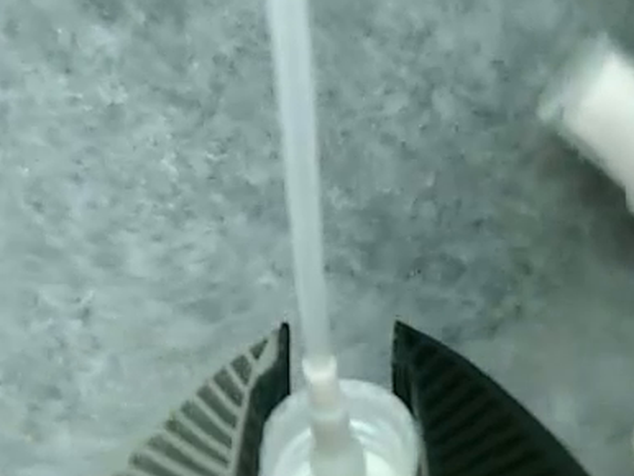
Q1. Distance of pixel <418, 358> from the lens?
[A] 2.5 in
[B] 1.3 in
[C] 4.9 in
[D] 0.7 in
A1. C

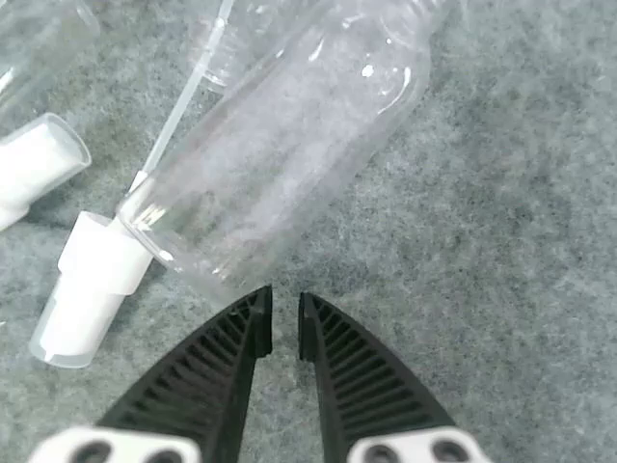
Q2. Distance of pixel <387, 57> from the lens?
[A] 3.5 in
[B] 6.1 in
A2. B

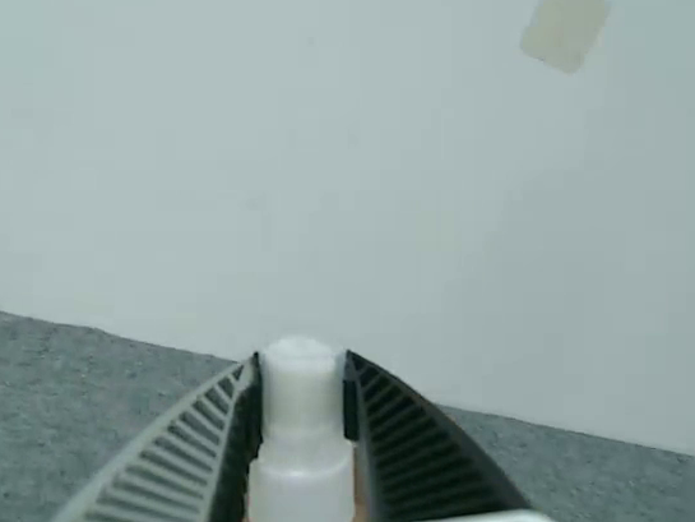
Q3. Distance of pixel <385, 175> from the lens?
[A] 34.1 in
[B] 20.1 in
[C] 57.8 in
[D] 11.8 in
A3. B

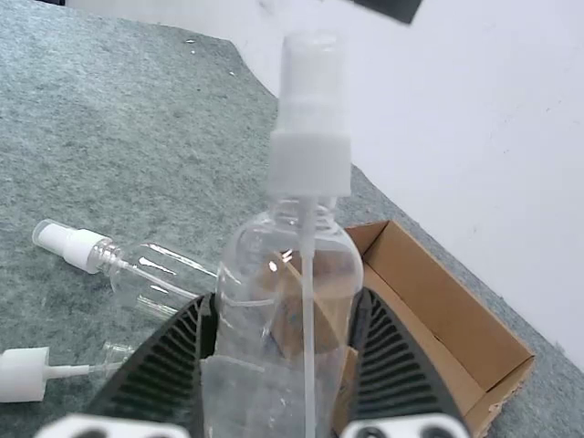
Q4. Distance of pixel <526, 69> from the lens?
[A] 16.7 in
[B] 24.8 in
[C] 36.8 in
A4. A

